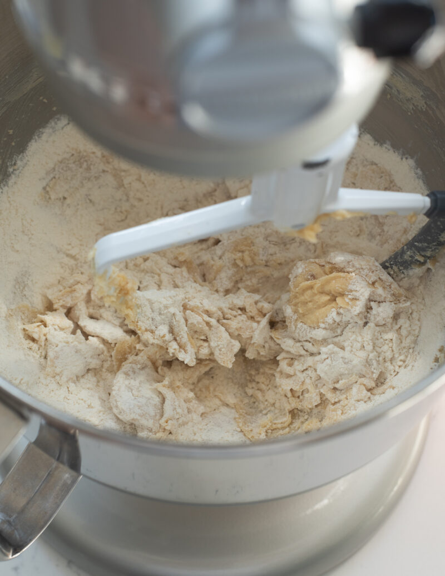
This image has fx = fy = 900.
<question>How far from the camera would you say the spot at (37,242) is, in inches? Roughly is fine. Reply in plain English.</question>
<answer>Looking through the camera, the spot at (37,242) is about 18 inches away.</answer>
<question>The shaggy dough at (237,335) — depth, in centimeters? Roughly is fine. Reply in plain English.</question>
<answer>The z-distance from the camera to the shaggy dough at (237,335) is 43 centimeters.</answer>
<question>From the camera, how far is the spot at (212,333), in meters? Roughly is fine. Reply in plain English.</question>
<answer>Measured from the camera, the spot at (212,333) is 0.42 meters away.</answer>
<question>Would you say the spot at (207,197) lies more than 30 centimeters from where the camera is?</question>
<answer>yes</answer>
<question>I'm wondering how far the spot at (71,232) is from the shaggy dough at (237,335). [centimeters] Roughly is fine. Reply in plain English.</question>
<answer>The real-world distance between the shaggy dough at (237,335) and the spot at (71,232) is approximately 10 centimeters.</answer>
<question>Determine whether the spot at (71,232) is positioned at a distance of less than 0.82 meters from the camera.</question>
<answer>yes</answer>
